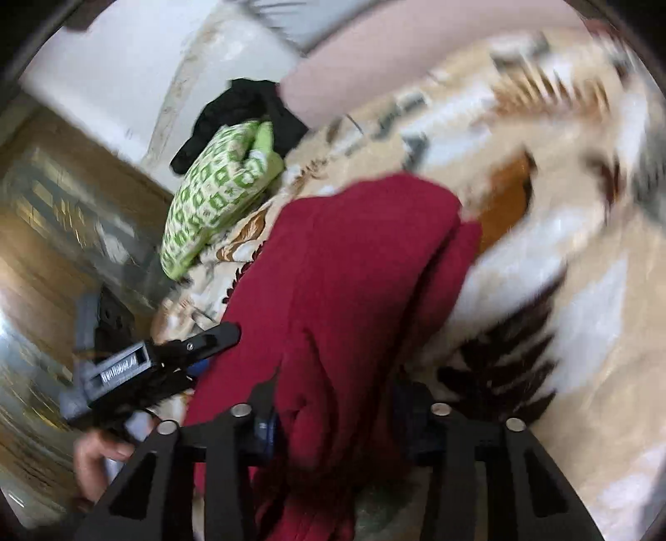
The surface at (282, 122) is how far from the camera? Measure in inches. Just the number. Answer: 17.3
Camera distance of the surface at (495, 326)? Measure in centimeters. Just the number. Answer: 10.0
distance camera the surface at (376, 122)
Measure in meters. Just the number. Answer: 0.352
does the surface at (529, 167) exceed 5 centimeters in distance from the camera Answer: yep
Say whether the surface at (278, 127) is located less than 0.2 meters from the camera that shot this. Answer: nope
